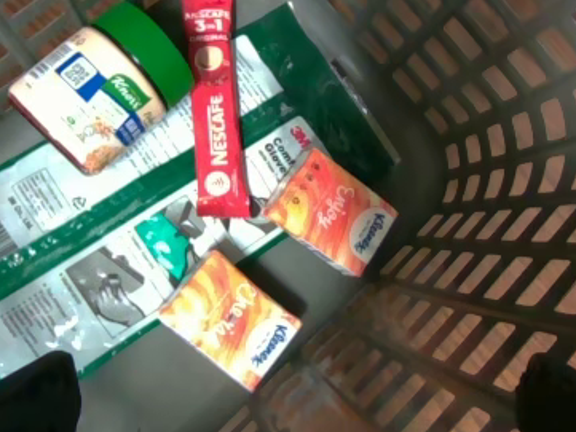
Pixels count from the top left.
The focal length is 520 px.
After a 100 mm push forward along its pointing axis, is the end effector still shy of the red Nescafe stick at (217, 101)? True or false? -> True
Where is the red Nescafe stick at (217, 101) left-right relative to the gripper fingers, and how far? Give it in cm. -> Left 5.0 cm
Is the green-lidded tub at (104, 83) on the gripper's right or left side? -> Left
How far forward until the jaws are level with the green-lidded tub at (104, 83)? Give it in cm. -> 20.2 cm
